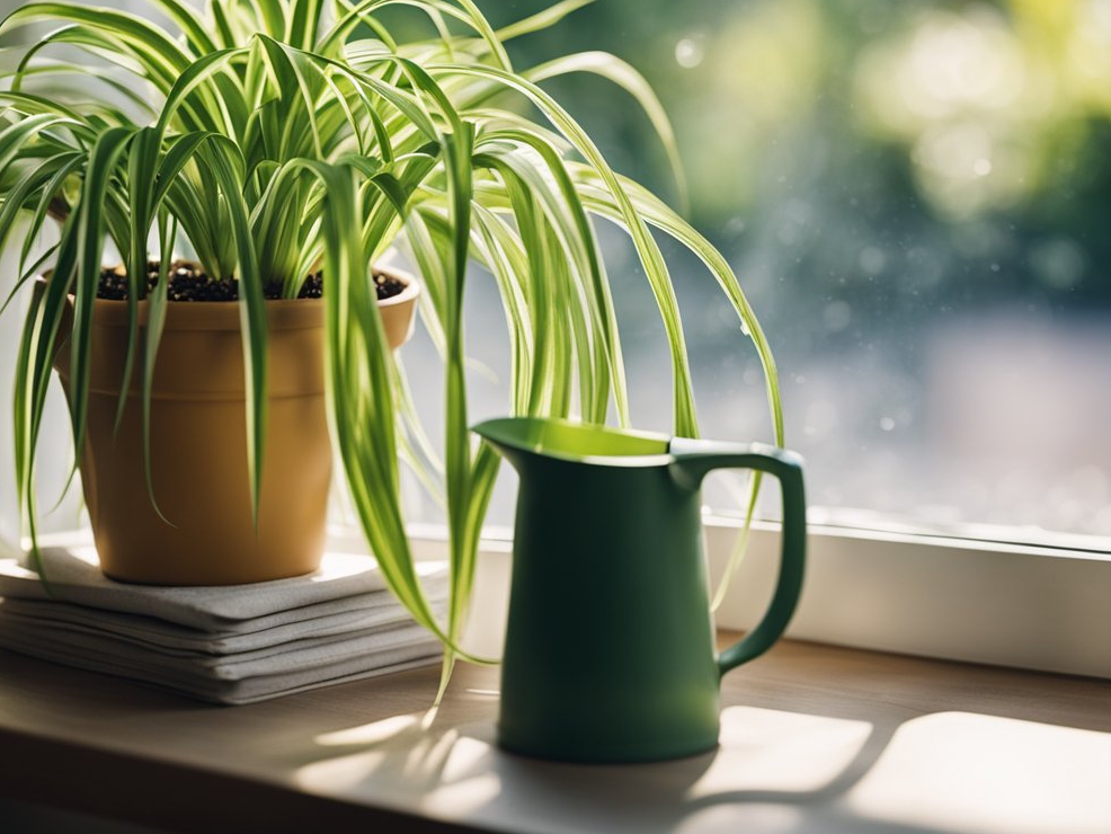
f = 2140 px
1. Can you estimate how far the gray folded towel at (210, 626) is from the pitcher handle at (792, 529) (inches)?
9.7 inches.
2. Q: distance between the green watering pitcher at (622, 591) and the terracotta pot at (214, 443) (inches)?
8.0 inches.
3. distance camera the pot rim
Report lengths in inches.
35.9 inches.
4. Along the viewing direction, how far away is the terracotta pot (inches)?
36.3 inches.
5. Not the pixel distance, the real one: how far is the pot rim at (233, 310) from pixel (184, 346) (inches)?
1.0 inches.
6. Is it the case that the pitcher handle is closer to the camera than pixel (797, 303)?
Yes.
